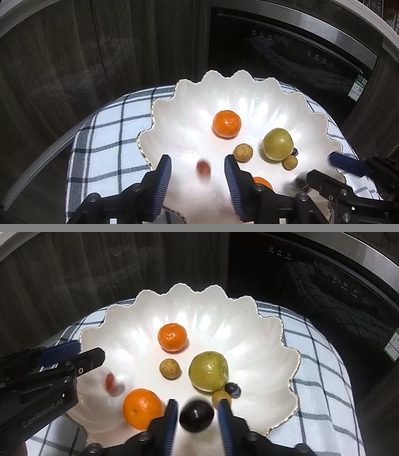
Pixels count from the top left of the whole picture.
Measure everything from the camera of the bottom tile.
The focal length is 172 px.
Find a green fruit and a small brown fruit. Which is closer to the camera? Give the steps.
Green fruit: at (208, 371), depth ~ 18.6 cm
Small brown fruit: at (169, 368), depth ~ 21.5 cm
Depths: 18.6 < 21.5
Closer to the camera: green fruit
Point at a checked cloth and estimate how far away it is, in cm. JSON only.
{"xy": [317, 366], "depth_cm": 22.9}
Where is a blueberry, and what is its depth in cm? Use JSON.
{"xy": [232, 389], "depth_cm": 19.3}
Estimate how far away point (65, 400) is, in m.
0.078
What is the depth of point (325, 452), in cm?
14.3
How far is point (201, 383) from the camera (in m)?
0.193
